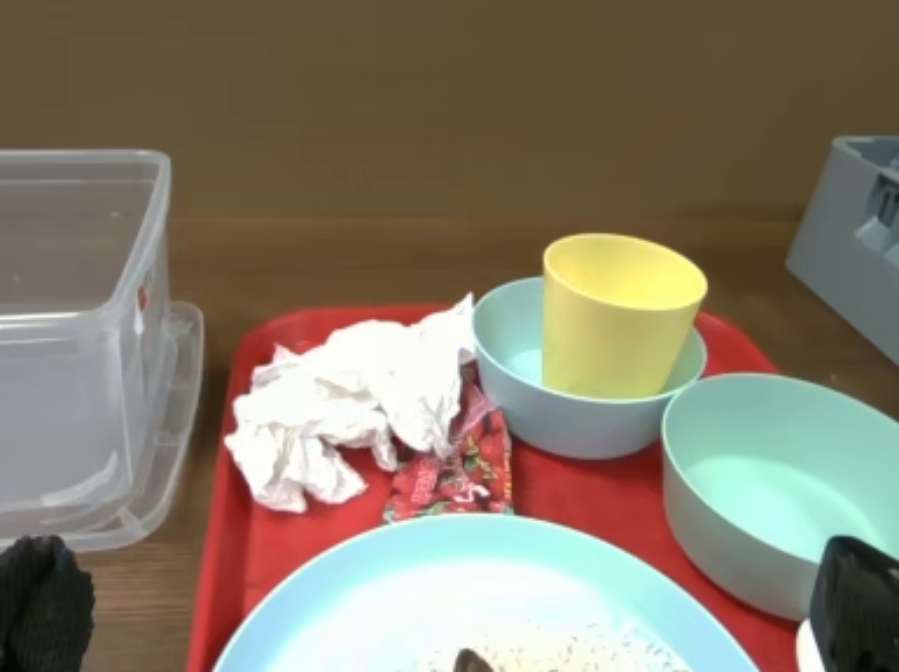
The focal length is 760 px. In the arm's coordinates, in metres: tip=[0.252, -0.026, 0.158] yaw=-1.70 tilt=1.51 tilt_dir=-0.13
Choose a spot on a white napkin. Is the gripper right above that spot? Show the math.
White napkin: at (370, 388)
Where the gripper would land: below the picture
Error right in the picture ~ -0.029 m
Error up in the picture ~ 0.232 m
Picture right, in the arm's axes = (cos(yaw), sin(yaw)) = (cos(-1.70), sin(-1.70)) = (-0.129, -0.992)
Picture up, in the arm's axes = (-sin(yaw), cos(yaw)) = (0.992, -0.129)
Move = error right * picture right + error up * picture up = -0.029 * (-0.129, -0.992) + 0.232 * (0.992, -0.129) = (0.234, -0.001) m
Goal = tip + move = (0.252, -0.026) + (0.234, -0.001) = (0.486, -0.027) m
Distance to move = sqrt(0.234**2 + (-0.001)**2) = 0.234 m
Lined up (within 0.02 m)? 0.234 >= 0.02, so no
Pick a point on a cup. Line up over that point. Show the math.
Cup: at (624, 348)
Where the gripper would land: below the picture
Error right in the picture ~ 0.085 m
Error up in the picture ~ 0.222 m
Picture right, in the arm's axes = (cos(yaw), sin(yaw)) = (cos(-1.70), sin(-1.70)) = (-0.129, -0.992)
Picture up, in the arm's axes = (-sin(yaw), cos(yaw)) = (0.992, -0.129)
Move = error right * picture right + error up * picture up = 0.085 * (-0.129, -0.992) + 0.222 * (0.992, -0.129) = (0.209, -0.113) m
Goal = tip + move = (0.252, -0.026) + (0.209, -0.113) = (0.461, -0.139) m
Distance to move = sqrt(0.209**2 + (-0.113)**2) = 0.238 m
Lined up before moving (within 0.02 m)? 0.238 >= 0.02, so no
